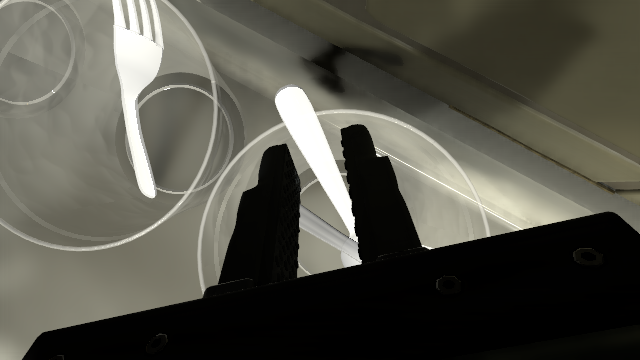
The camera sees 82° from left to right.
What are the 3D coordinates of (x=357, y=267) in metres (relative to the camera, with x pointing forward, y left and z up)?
(0.066, -0.007, -0.016)

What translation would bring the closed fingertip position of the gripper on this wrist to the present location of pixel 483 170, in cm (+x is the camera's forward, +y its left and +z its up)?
(1.3, -7.4, -0.6)

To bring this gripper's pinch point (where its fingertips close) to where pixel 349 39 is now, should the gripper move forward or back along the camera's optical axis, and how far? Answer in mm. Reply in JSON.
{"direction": "back", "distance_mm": 19}

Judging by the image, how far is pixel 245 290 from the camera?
69 mm

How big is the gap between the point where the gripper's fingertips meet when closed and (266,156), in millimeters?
23

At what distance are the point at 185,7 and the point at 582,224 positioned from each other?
0.573ft

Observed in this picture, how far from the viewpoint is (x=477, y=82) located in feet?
0.376

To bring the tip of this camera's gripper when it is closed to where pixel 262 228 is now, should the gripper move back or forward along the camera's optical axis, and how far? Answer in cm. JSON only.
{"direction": "back", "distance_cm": 4.8}

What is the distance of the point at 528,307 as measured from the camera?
51mm

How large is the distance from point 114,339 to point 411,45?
10.9 cm

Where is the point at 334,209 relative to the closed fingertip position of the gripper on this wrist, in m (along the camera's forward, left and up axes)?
(0.098, -0.010, -0.030)

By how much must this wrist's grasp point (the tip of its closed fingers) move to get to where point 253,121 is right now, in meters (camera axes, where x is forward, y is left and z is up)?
(0.102, 0.046, 0.031)

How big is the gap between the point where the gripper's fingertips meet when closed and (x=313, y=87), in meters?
0.052

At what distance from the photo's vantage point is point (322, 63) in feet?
0.484

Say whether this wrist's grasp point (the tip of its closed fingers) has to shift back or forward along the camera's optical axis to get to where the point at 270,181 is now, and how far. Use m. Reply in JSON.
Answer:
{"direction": "back", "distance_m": 0.028}

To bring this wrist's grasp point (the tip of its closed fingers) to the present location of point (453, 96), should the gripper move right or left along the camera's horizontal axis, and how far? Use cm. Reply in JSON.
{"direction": "right", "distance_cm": 4.9}

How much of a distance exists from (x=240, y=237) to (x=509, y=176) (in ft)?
0.371

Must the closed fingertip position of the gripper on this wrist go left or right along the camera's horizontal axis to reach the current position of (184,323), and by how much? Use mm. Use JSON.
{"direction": "left", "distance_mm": 24}

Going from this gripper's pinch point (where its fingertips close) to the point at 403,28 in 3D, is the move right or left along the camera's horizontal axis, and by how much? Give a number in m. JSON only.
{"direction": "right", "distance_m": 0.024}

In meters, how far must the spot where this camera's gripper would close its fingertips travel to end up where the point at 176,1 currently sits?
0.098
